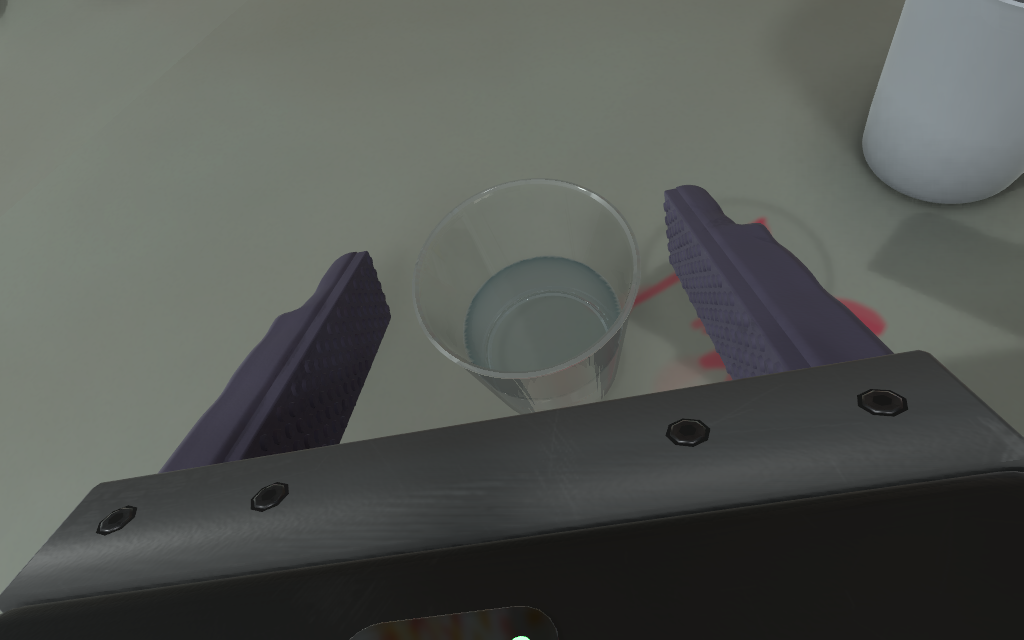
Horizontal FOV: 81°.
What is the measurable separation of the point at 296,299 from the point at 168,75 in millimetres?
229

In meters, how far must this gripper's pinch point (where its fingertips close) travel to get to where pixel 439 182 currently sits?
0.153

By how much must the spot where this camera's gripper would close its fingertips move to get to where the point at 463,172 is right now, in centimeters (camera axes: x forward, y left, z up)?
(13.7, 2.8, 5.9)

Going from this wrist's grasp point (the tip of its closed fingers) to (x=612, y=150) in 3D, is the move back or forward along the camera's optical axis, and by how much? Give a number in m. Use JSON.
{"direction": "forward", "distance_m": 0.125}

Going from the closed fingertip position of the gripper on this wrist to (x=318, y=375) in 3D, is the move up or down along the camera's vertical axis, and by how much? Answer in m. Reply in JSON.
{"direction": "down", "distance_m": 0.032}

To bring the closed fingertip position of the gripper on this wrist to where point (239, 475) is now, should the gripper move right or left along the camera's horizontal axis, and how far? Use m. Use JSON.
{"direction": "left", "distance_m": 0.038}

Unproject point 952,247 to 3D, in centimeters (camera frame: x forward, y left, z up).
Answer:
(25.1, -18.3, 3.0)

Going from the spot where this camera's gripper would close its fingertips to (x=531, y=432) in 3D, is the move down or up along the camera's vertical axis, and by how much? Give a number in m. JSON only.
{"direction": "down", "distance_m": 0.033}

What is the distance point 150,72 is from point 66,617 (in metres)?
0.458

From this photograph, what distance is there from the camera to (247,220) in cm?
33.7

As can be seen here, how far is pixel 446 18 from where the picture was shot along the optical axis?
38.3cm

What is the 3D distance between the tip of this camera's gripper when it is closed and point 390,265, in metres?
0.135

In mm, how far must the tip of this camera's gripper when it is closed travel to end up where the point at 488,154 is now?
157

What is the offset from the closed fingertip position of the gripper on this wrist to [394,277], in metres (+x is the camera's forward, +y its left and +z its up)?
(0.115, 0.061, 0.002)

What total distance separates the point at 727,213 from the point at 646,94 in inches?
3.44

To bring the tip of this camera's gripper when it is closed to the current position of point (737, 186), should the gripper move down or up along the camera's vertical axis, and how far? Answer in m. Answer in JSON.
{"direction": "up", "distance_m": 0.044}

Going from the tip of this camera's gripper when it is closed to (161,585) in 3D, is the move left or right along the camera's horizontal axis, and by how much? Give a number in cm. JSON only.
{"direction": "left", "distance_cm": 4.1}

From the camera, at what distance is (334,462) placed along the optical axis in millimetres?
77

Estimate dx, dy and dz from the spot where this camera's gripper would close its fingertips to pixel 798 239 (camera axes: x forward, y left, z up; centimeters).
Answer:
(8.2, -12.4, 1.6)

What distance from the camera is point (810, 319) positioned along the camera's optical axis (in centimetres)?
10.0
